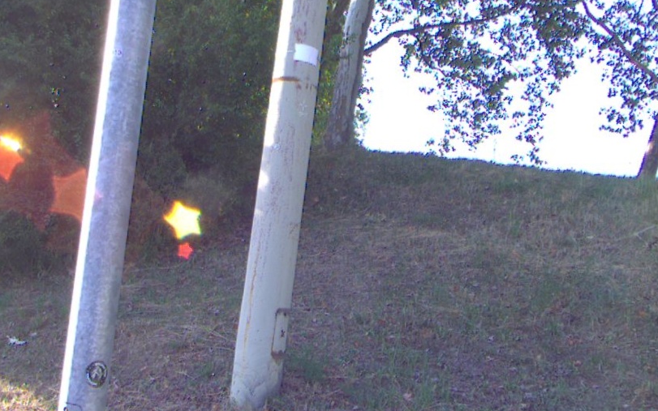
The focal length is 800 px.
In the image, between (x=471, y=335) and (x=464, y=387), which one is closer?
(x=464, y=387)

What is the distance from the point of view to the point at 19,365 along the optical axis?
651 centimetres

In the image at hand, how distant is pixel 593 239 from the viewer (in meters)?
9.63

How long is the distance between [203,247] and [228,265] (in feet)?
2.65

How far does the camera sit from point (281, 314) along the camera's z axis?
5.59m

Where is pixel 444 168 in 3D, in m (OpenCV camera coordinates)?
(1.88, -0.55, 13.31)

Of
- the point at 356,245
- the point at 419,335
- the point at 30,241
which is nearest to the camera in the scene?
the point at 419,335

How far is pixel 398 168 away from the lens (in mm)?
13239

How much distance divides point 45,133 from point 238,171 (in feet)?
7.88

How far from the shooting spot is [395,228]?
34.3ft

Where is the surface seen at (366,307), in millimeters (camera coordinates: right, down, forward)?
(360, 951, 7696)

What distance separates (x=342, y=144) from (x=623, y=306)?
7.30 m

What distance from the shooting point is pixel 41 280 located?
8.87 m

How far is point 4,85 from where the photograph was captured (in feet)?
29.0

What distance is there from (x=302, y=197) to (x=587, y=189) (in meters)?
6.89

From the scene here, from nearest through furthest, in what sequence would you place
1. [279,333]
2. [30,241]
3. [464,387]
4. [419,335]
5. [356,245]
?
1. [279,333]
2. [464,387]
3. [419,335]
4. [30,241]
5. [356,245]

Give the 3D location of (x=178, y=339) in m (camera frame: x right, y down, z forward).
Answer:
(-1.28, 1.09, 6.68)

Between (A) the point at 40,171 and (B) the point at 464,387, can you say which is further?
(A) the point at 40,171

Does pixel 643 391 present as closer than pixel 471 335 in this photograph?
Yes

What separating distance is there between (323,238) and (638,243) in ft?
12.2

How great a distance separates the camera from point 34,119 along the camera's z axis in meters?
9.18

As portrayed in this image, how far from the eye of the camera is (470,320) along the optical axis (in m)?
7.36

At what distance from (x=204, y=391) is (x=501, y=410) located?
2.16 m
